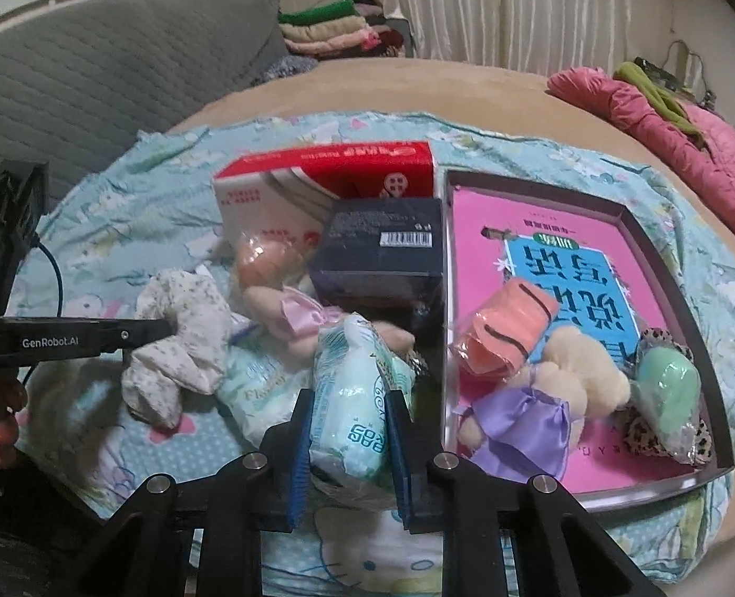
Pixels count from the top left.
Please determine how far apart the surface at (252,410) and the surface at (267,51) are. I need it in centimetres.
About 170.3 centimetres, straight-line.
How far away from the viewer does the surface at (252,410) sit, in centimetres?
The surface at (252,410) sits about 14.8 centimetres away.
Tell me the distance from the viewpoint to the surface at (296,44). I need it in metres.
Estimated at 1.398 metres.
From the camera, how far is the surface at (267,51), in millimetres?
Close to 1193 millimetres.
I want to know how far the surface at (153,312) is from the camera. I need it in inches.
Roughly 7.4 inches.
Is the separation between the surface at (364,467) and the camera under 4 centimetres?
No.
